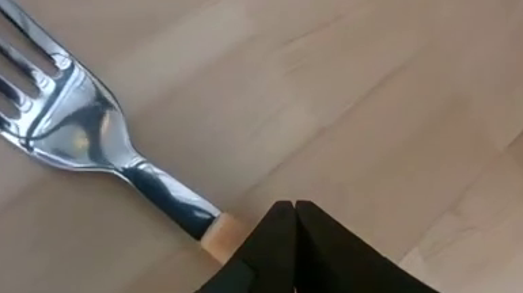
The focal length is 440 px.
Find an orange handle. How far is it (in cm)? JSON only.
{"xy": [219, 229], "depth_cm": 10.1}
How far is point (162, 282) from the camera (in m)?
0.097
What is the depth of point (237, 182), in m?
0.103
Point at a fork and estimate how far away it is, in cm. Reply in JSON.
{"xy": [68, 122], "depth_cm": 9.0}
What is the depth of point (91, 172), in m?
0.093
